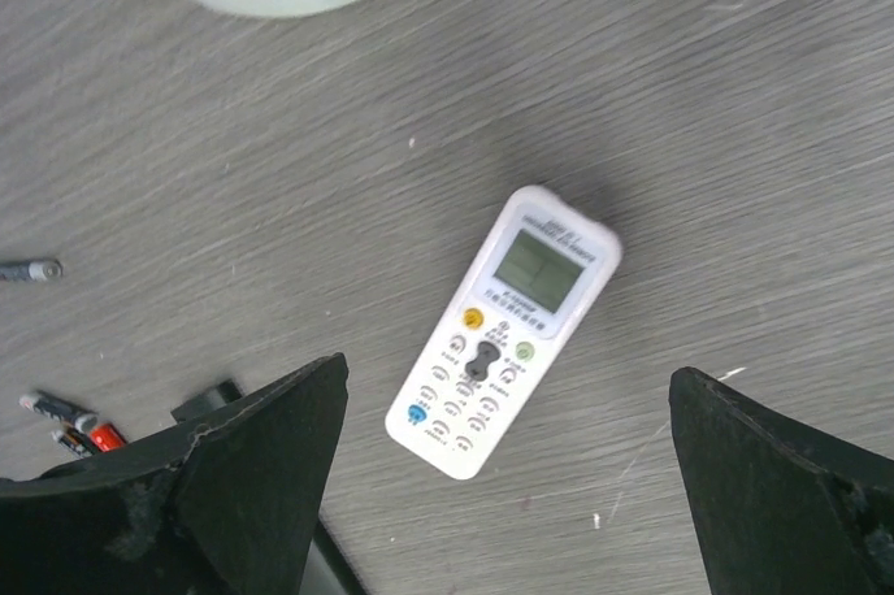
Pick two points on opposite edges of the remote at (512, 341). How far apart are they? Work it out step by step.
Real size: about 4.8 cm
Endpoints: (450, 300), (549, 366)
Size in pixels = sqrt((549 - 450)^2 + (366 - 300)^2) = 119 px
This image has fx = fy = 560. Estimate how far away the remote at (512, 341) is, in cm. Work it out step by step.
Distance = focal length * real size / size in pixels = 560 * 4.8 / 119 = 22.6 cm
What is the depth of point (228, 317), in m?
0.284
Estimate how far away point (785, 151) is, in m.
0.210
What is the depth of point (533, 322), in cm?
22.6
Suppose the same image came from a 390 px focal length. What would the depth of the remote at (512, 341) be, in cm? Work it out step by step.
Distance = focal length * real size / size in pixels = 390 * 4.8 / 119 = 15.7 cm
